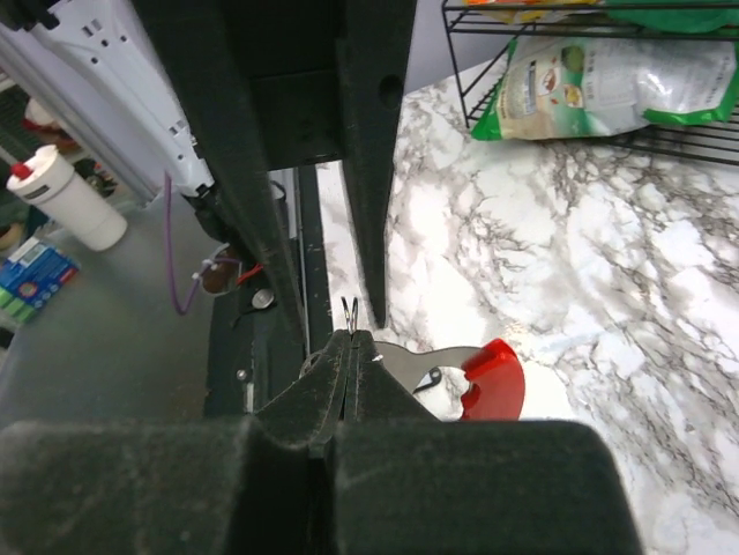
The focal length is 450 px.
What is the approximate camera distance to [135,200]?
0.845 metres

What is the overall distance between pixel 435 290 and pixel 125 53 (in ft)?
1.243

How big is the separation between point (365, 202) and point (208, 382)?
445 millimetres

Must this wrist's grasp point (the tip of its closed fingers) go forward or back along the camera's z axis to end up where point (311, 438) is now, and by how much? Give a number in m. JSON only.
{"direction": "back", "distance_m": 0.083}

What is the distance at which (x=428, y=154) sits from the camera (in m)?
0.641

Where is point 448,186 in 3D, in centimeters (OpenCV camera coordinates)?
(9.8, -12.0, 58.7)

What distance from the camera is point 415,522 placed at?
30mm

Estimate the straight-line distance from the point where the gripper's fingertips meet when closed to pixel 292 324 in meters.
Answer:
0.026

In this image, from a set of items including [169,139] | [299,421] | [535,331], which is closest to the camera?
[299,421]

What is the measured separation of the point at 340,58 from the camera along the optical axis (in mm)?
147

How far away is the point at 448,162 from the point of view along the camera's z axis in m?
0.615

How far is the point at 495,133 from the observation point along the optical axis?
555 millimetres

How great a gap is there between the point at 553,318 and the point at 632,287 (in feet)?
0.253

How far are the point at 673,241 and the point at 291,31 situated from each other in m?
0.434

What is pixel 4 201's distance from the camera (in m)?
2.440

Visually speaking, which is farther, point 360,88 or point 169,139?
point 169,139

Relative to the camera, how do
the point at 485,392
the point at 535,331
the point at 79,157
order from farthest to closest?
the point at 79,157 → the point at 535,331 → the point at 485,392

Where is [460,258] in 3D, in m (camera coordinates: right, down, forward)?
(0.098, -0.024, 0.510)

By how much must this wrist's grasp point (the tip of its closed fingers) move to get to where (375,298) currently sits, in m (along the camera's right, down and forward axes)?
(0.007, -0.013, 0.017)

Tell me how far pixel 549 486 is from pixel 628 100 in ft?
1.774

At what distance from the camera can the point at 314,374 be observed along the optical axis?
0.340 feet

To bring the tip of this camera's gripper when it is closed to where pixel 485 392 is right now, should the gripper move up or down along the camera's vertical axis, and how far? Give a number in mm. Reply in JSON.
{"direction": "down", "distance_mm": 26}

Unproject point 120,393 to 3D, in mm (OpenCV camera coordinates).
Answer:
(-317, 143, 565)

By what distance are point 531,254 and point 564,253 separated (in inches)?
1.26

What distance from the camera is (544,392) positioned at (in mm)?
391

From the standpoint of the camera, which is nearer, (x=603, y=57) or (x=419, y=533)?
(x=419, y=533)

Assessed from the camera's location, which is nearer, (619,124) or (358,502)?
(358,502)
